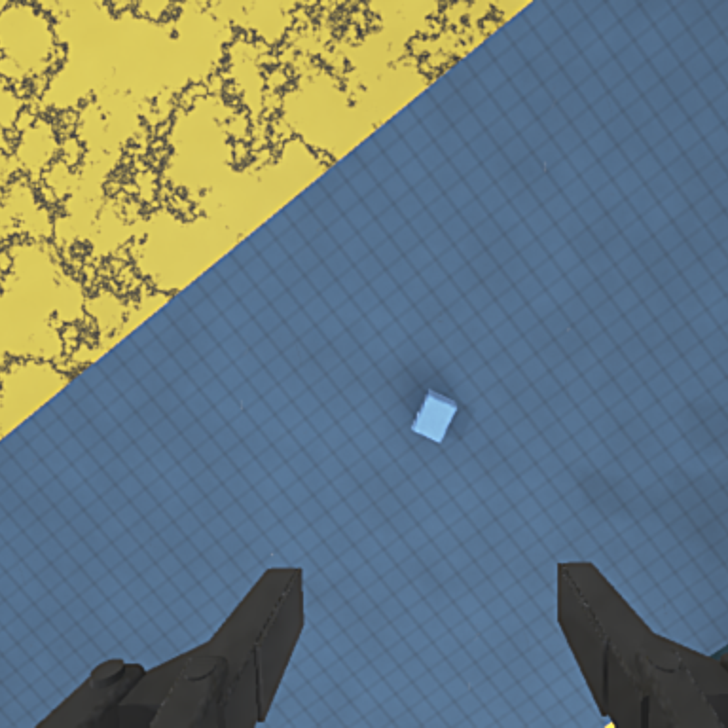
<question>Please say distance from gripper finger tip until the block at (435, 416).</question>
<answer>0.24 metres</answer>
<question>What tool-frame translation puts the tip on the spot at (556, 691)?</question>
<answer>0.12 metres to the right, then 0.26 metres down, then 0.27 metres forward</answer>
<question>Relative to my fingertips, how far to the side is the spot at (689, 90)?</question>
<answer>0.21 metres to the right</answer>
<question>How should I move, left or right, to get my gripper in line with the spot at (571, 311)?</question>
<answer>right</answer>
